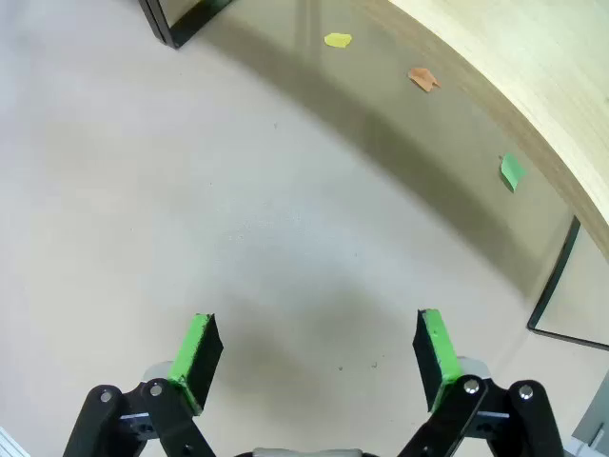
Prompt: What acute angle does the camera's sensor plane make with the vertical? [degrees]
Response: 83

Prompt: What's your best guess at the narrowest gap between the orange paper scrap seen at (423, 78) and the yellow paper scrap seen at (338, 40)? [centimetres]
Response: 5.5

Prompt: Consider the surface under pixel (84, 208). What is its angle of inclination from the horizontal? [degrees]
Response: 0

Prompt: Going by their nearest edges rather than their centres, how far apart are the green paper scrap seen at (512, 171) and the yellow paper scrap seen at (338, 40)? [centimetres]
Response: 16.7

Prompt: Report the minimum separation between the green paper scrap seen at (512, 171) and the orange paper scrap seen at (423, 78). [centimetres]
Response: 8.4

